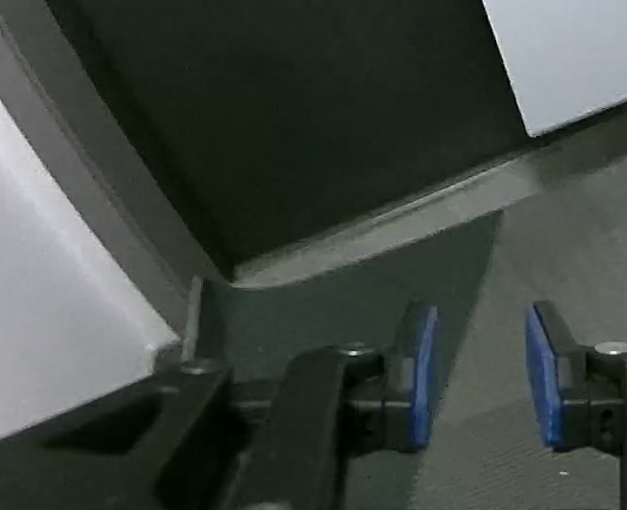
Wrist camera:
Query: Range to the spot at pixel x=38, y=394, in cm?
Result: 96.1
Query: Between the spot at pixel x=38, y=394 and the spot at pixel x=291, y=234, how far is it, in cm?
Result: 58.2
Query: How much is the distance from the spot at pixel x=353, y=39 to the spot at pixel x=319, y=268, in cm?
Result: 41.8
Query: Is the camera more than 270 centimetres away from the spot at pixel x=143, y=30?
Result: Nope
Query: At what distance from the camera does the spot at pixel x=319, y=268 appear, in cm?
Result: 130.2
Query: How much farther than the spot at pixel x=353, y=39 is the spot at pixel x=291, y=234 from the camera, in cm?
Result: 24.3
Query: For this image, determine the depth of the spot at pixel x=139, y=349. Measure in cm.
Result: 124.8
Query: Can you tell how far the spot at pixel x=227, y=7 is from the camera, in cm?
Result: 107.7
